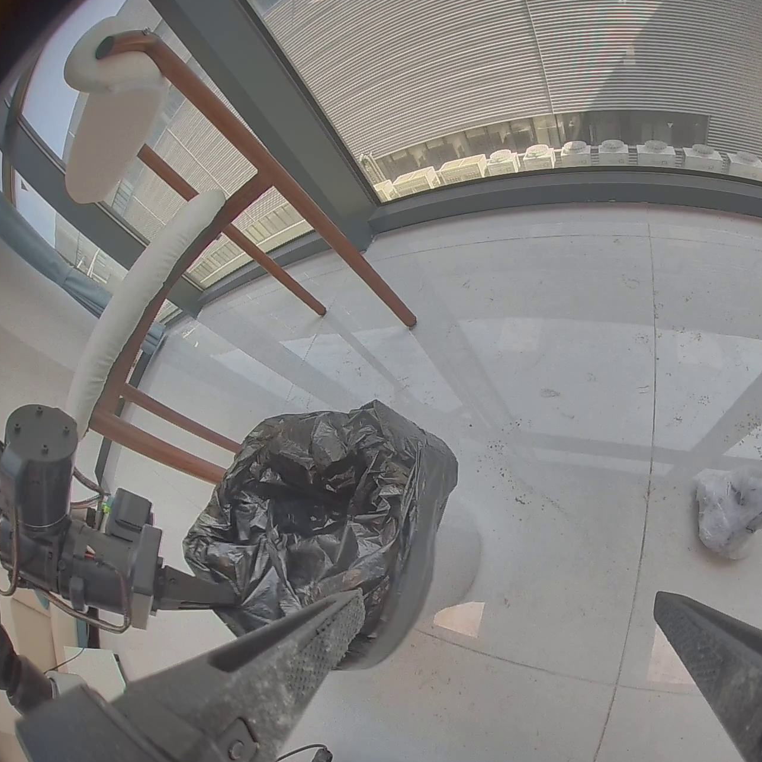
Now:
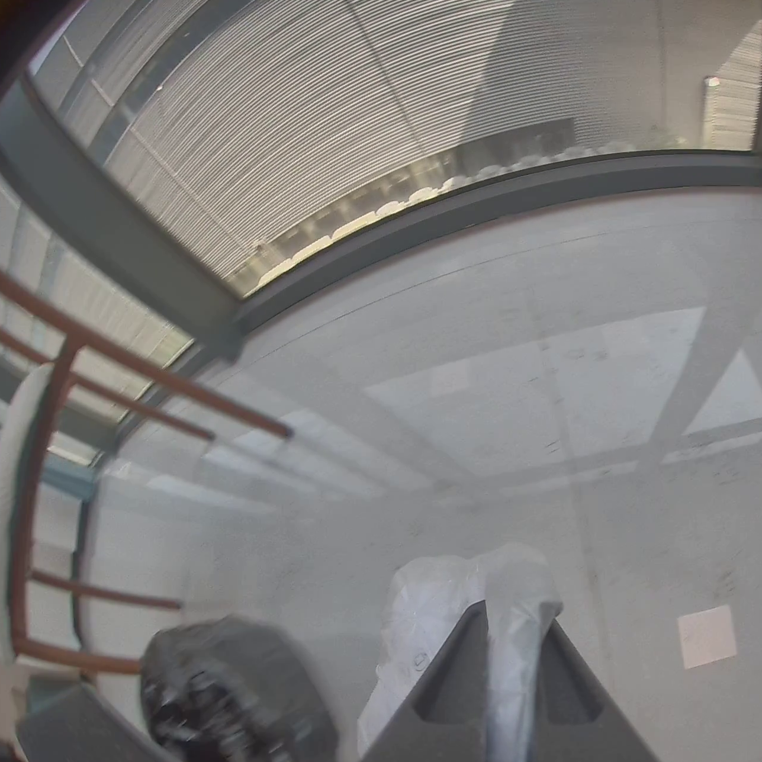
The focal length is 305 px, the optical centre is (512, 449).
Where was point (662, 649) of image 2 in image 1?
[683, 565]
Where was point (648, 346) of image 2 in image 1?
[732, 343]
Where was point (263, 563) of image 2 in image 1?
hidden
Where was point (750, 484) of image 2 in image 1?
out of view
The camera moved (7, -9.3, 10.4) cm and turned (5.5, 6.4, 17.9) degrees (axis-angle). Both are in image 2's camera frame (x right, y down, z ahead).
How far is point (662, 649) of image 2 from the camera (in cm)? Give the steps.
In image 1: (683, 565)
Lens distortion: too large to triangulate
Depth ≈ 26.4 cm
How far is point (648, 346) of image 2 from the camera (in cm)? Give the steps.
In image 1: (732, 343)
Lens distortion: too large to triangulate
Depth ≈ 38.4 cm
